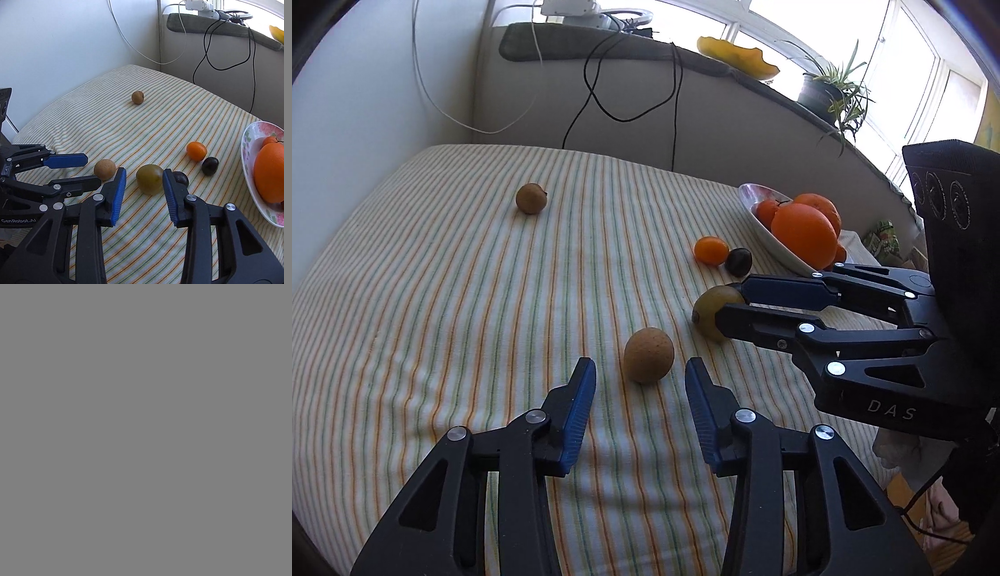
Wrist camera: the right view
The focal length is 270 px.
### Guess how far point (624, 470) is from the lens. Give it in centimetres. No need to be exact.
The camera sees point (624, 470) at a depth of 10 centimetres.

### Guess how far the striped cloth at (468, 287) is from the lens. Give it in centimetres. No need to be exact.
The camera sees the striped cloth at (468, 287) at a depth of 14 centimetres.

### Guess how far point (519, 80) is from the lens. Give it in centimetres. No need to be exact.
The camera sees point (519, 80) at a depth of 34 centimetres.

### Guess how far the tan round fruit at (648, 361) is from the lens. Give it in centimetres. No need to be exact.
The camera sees the tan round fruit at (648, 361) at a depth of 12 centimetres.

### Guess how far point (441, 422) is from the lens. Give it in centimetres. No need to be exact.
The camera sees point (441, 422) at a depth of 9 centimetres.

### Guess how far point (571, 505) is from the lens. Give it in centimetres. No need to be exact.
The camera sees point (571, 505) at a depth of 8 centimetres.

